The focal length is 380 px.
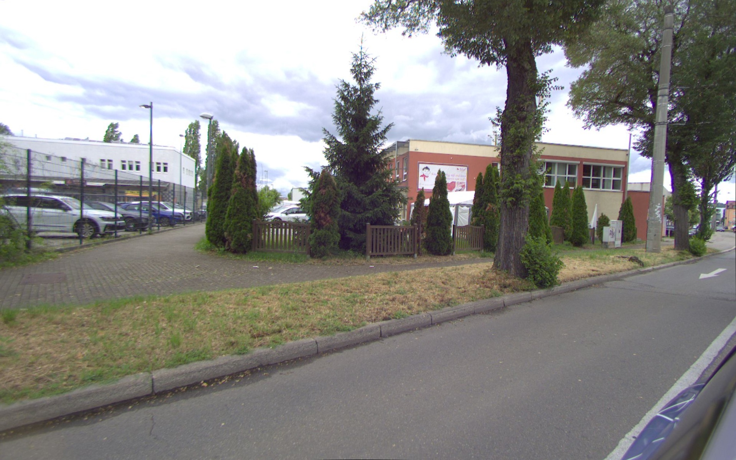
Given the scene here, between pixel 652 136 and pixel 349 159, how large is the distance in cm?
1660

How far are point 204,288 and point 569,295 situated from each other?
7.56m

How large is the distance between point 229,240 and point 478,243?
9375mm

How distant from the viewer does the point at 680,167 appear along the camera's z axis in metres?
19.7

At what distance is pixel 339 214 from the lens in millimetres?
12120

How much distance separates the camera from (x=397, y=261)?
468 inches

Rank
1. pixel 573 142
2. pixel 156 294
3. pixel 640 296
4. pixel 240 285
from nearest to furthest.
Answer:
pixel 156 294 < pixel 240 285 < pixel 640 296 < pixel 573 142

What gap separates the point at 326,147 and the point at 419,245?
4702mm

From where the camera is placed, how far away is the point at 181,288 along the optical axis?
7.10 m

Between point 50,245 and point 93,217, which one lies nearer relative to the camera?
point 50,245

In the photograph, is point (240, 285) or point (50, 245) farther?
point (50, 245)

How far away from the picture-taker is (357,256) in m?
11.7

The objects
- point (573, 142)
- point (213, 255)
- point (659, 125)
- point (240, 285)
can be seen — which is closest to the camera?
point (240, 285)

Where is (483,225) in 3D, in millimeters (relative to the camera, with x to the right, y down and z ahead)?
(4820, -19, 15239)

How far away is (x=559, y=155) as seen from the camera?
93.8 ft

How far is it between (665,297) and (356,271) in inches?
268

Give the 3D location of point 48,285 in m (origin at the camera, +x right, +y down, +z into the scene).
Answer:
(-5.76, 1.05, 6.98)

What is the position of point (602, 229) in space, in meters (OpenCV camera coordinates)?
(14.97, 0.21, 23.86)

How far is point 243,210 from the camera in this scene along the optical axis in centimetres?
1190

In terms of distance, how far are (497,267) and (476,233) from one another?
6470 millimetres

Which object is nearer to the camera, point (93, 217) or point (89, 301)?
point (89, 301)

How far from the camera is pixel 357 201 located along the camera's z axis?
13.2 metres

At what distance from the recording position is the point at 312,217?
38.2 feet
